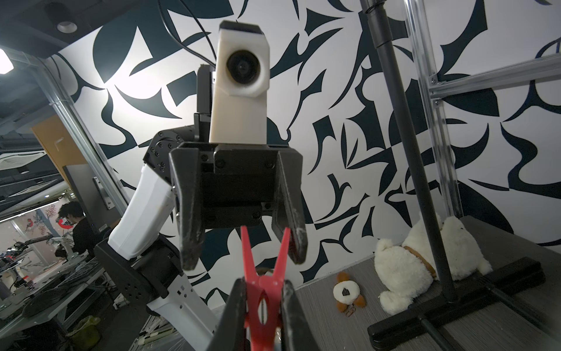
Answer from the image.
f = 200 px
Depth reading at the clothespin seen at (263, 282) (inches)? Format: JSON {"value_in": 3.3}
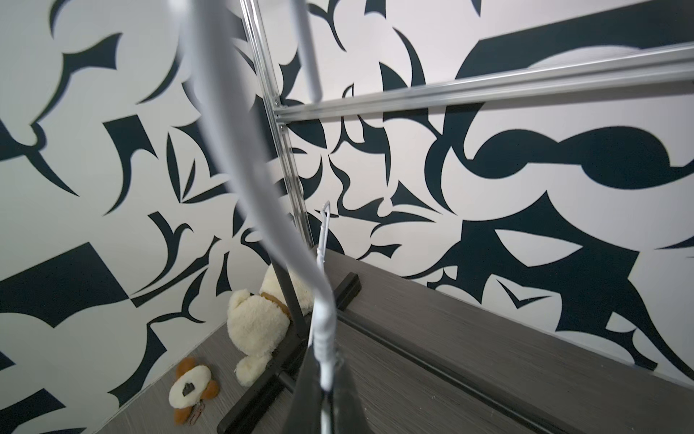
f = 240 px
Depth reading at the spot at (143, 393) (inches)? Format: JSON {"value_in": 19.4}
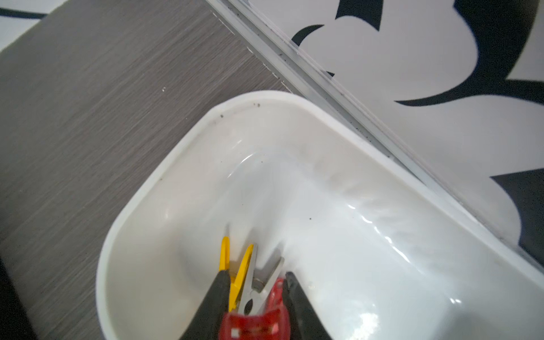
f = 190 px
Depth reading at the yellow clothespin seen at (241, 274) (inches)? Format: JSON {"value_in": 5.5}
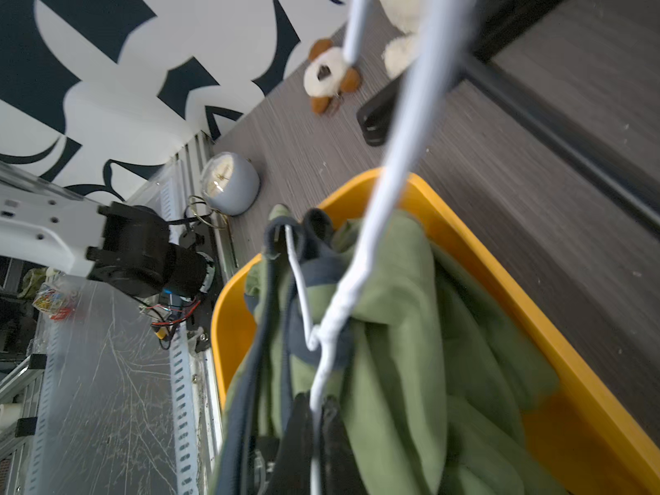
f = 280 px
Depth reading at the spot at (177, 294) (inches)? Format: JSON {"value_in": 14.7}
